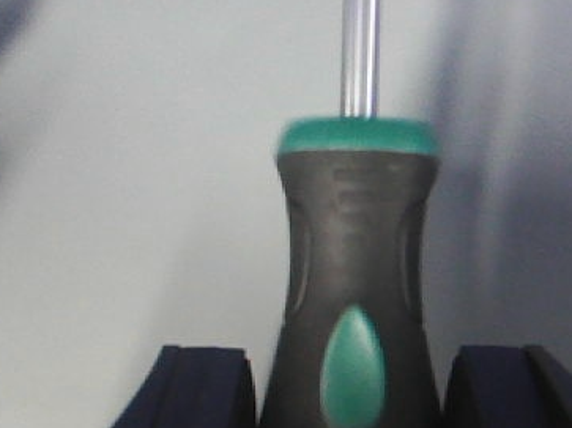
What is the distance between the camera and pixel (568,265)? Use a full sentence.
The camera is separated from pixel (568,265) by 174 millimeters.

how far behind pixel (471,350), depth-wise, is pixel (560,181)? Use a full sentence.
Pixel (560,181) is farther from the camera than pixel (471,350) by 76 millimeters.

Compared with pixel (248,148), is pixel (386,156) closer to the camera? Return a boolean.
True

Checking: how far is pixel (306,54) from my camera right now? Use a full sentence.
From where the picture was taken, pixel (306,54) is about 216 millimeters away.

